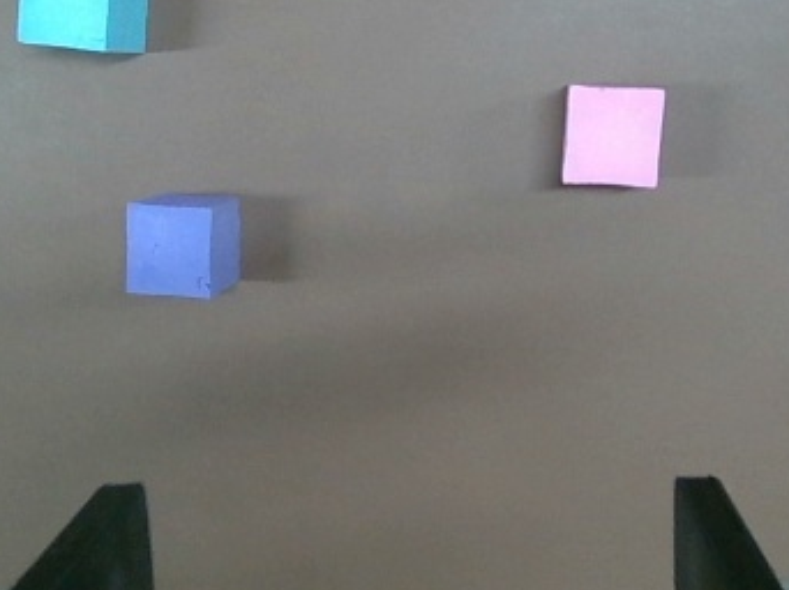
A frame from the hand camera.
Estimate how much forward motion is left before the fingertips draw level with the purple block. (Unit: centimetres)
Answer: approximately 40.3 centimeters
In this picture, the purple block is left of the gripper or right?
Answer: left
